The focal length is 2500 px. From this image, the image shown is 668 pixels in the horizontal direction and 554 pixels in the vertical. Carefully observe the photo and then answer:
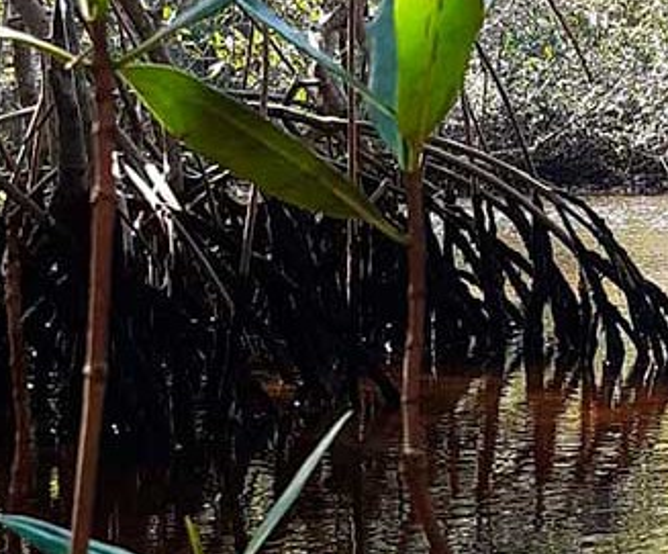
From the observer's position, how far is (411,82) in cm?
130

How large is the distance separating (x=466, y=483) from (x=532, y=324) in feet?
8.49

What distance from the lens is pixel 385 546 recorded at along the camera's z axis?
17.5ft

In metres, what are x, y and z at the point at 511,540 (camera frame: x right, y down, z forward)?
(0.38, 0.57, 5.38)

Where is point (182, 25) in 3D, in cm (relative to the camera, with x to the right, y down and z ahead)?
(-7, -12, 123)

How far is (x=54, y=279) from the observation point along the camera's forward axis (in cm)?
697

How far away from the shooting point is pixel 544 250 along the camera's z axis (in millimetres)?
8552

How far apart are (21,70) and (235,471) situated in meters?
2.05

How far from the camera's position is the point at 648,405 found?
7.82 m

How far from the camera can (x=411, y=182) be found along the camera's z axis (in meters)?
1.27

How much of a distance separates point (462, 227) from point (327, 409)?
60.2 inches

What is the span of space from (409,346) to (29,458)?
0.34 m

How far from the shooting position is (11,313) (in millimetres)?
1577

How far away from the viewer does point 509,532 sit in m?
5.50

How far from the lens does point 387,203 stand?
8.28m

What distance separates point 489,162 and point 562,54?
17.1 m

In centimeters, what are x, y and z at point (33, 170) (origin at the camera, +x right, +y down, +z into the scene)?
(-82, -29, 691)
